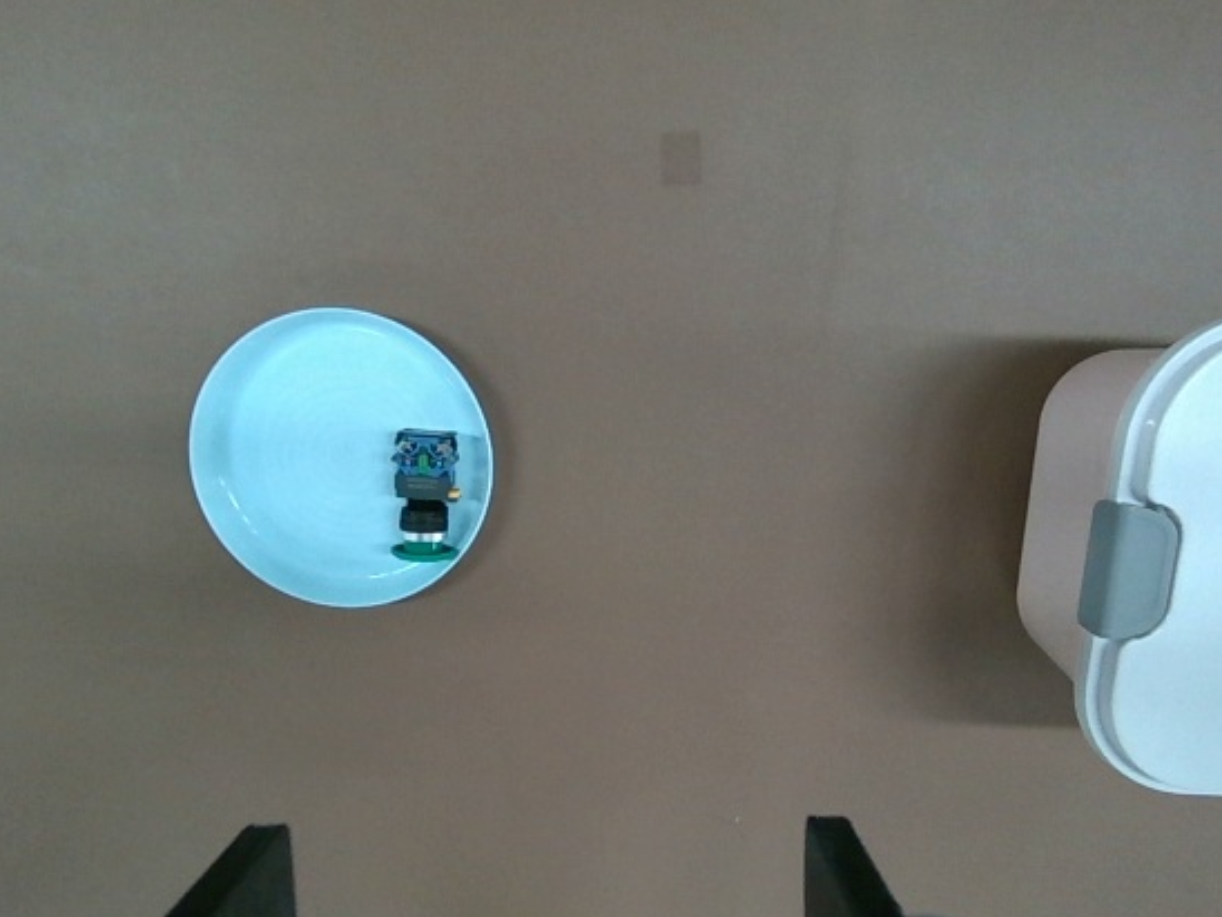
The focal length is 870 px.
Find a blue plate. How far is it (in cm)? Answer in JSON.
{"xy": [302, 407], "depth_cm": 53.4}
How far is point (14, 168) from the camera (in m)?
0.504
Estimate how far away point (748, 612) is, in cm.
56.7
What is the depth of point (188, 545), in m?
0.556
